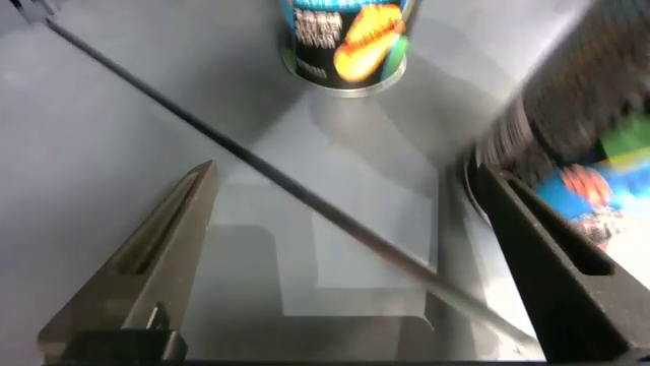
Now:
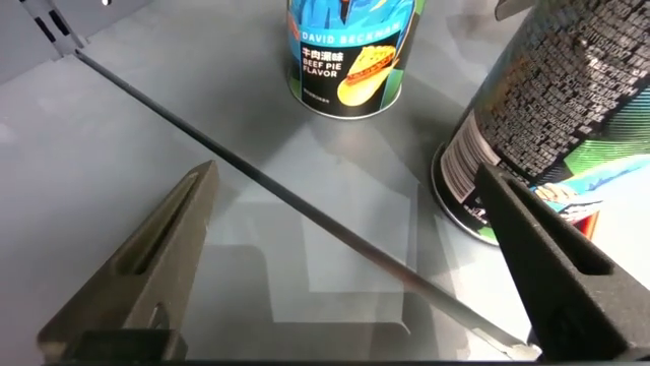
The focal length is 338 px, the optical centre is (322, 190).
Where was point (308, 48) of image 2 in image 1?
[300, 8]
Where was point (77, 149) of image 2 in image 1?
[47, 128]
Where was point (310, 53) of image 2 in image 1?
[302, 14]
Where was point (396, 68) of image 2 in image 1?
[401, 34]
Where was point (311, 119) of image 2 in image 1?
[306, 94]
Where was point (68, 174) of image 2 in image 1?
[36, 155]
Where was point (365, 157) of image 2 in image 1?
[365, 135]
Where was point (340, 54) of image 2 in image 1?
[336, 14]
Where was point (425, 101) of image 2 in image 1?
[432, 74]
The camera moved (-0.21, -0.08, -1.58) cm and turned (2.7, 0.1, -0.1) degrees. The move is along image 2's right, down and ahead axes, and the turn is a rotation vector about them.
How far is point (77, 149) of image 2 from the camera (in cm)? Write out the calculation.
Same point in image 1: (47, 128)
Lens distortion: small
Corrected for the turn = (47, 128) rotated by (-2.7, -0.1, 0.1) degrees = (48, 144)
Parallax in x = 48 - 77 = -29 px
Pixels from centre = 48 - 322 = -274 px
Depth = (focal length * move right - pixels from centre * move ahead) / parallax = (338 * (-0.21) - (-274) * (-1.58)) / (-29) = (-70.98 - 432.92) / (-29) = -503.9 / (-29) = 17.4 cm
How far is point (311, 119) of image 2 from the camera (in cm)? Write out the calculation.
Same point in image 1: (306, 94)
Lens distortion: small
Corrected for the turn = (306, 94) rotated by (-2.7, -0.1, 0.1) degrees = (306, 111)
Parallax in y = 111 - 119 = -8 px, too small to triangulate
Depth by eye ~ 19.0 cm
